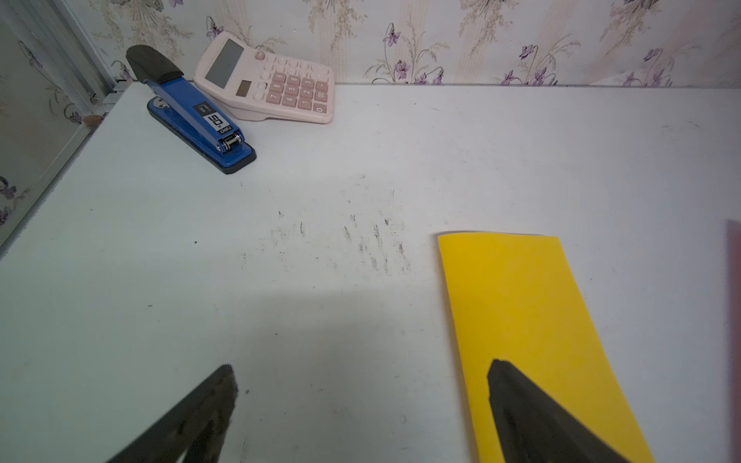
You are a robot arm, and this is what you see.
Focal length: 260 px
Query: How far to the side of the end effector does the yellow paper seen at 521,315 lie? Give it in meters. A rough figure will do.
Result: 0.11 meters to the right.
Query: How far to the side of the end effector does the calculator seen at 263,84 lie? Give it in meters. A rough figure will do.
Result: 0.12 meters to the left.
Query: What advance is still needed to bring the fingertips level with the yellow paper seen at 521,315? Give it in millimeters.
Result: 78 millimeters.
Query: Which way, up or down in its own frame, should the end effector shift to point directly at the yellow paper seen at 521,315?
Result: Down.
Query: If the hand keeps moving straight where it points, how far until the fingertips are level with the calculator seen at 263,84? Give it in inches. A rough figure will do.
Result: 11 inches.
